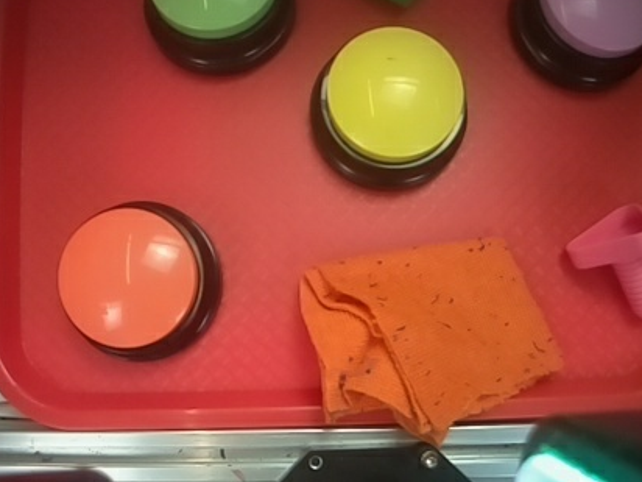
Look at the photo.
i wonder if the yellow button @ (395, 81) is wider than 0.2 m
nope
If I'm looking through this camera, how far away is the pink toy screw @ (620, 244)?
around 26.5 cm
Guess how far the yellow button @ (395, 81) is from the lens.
around 25.6 cm
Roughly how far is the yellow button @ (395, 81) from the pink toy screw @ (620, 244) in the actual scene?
around 14.5 cm
